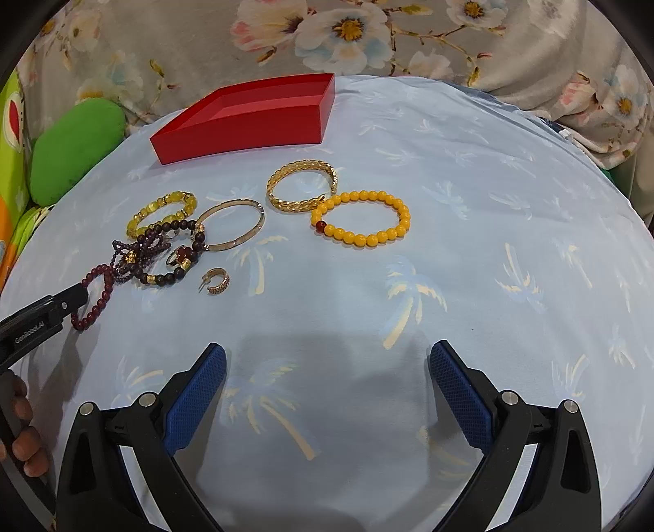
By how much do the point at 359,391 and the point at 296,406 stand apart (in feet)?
0.097

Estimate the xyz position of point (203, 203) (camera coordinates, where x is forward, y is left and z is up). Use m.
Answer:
(0.205, 0.115, 0.066)

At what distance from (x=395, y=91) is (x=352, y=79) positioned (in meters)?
0.097

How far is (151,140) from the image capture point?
250mm

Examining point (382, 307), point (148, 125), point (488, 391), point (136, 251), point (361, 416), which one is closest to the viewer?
point (488, 391)

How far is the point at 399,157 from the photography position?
233 millimetres

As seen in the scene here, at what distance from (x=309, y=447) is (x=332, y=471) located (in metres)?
0.015

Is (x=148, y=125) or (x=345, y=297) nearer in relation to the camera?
(x=345, y=297)

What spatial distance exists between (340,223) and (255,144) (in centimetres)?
17.9

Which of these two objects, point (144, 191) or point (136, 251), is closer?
point (136, 251)

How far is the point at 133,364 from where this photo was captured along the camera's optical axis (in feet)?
0.381

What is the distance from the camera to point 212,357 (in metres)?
0.100

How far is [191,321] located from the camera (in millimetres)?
134

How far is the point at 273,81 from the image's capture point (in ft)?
1.237

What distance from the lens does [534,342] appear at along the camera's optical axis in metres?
0.110

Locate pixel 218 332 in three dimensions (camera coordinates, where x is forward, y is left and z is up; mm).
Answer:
(129, 61, -32)

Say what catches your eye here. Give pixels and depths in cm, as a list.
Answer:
- box (245, 119): 23.8 cm
- blue palm-print cloth (470, 229): 16.6 cm

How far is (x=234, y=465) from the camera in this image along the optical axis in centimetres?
8.6
